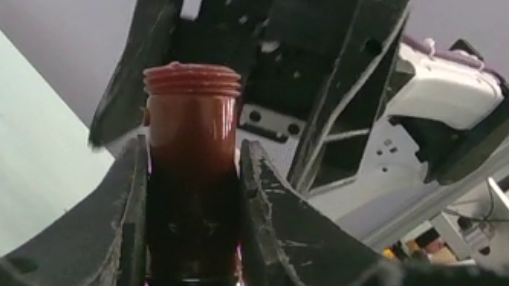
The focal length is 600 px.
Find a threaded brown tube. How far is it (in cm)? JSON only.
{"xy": [205, 225], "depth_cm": 8.9}
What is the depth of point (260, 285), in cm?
3.3
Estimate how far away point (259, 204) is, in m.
0.097
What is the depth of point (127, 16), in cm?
87.1
